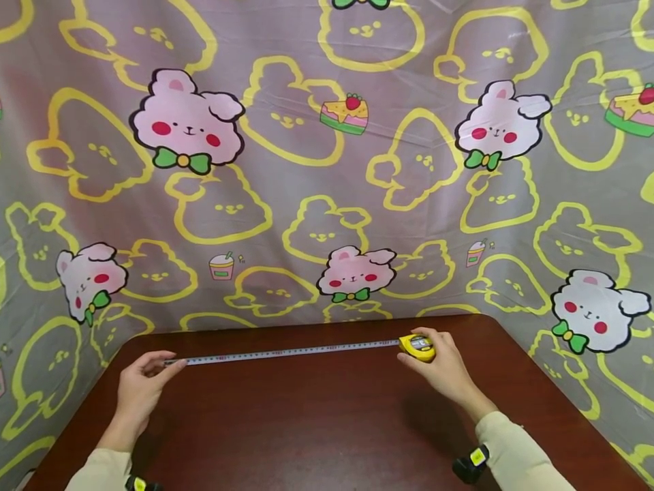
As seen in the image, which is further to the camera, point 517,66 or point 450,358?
point 517,66

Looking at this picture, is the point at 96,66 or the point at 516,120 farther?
the point at 516,120

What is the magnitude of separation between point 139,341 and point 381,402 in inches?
24.98

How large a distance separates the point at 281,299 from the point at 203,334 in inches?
9.61

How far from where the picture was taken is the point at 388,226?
70.1 cm

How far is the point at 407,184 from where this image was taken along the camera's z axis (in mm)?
663

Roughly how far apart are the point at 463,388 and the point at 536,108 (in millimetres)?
611

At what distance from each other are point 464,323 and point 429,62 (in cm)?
73.5

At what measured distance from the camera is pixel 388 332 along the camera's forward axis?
0.890 meters

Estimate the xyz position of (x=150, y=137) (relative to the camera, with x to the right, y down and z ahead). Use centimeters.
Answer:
(-31.4, -21.3, 57.2)

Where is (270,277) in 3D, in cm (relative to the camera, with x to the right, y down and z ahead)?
(-13.6, 8.5, 77.3)

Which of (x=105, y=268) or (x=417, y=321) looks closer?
(x=105, y=268)

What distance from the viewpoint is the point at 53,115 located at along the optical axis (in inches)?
21.88

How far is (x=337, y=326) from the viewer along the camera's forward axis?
2.997 feet

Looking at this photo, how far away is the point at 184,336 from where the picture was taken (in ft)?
2.775

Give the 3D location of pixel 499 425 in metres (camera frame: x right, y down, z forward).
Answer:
(0.239, 0.276, 0.443)

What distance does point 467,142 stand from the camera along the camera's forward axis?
0.664m

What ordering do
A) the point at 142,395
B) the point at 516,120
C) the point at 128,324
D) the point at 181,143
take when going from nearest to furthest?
1. the point at 142,395
2. the point at 181,143
3. the point at 516,120
4. the point at 128,324

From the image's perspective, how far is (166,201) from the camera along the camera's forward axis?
633mm

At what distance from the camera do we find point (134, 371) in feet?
1.740

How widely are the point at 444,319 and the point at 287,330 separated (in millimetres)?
458

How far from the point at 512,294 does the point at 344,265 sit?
17.63 inches

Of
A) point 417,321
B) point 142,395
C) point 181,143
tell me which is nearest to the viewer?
point 142,395
